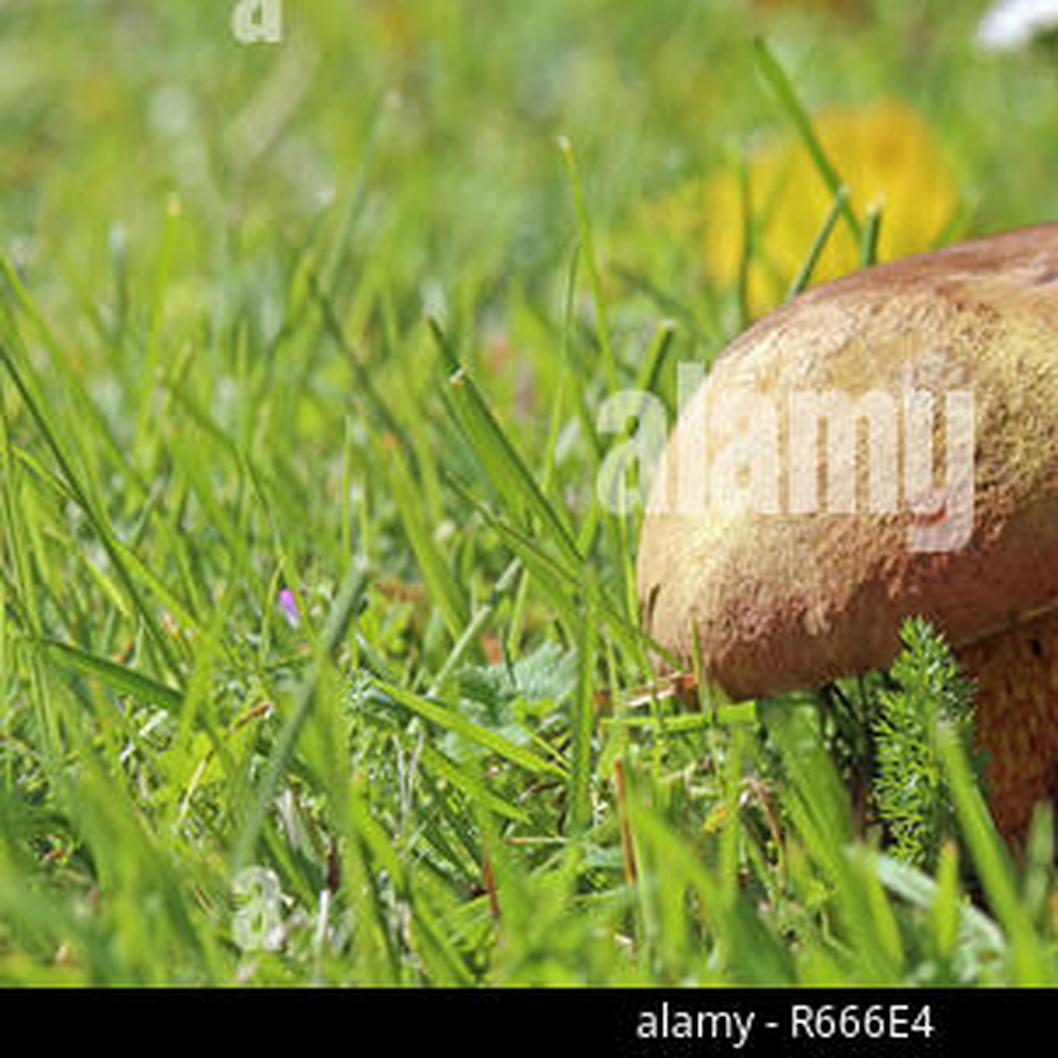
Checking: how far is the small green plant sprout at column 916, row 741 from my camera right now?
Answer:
37.4 cm.
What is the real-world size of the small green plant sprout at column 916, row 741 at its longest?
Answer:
3.1 cm.
